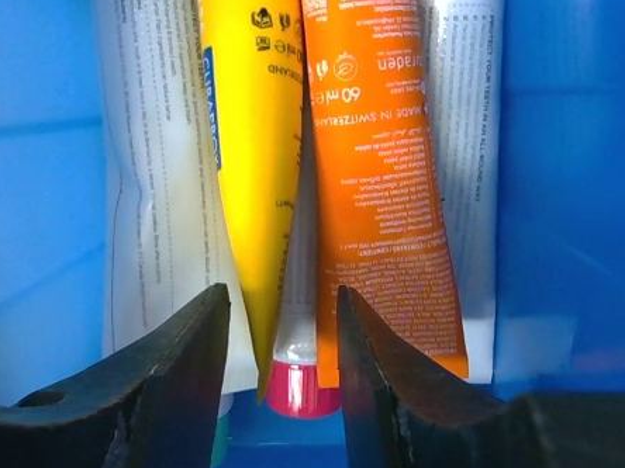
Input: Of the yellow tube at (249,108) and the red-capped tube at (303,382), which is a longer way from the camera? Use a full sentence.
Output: Of the yellow tube at (249,108) and the red-capped tube at (303,382), the more distant from the viewpoint is the red-capped tube.
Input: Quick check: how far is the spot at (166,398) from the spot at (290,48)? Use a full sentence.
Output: Going straight from the spot at (166,398) to the spot at (290,48) covers 9.6 cm.
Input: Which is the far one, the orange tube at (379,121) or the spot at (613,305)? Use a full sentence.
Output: Given the orange tube at (379,121) and the spot at (613,305), the farther one from the lens is the orange tube at (379,121).
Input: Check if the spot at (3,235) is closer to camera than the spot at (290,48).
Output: yep
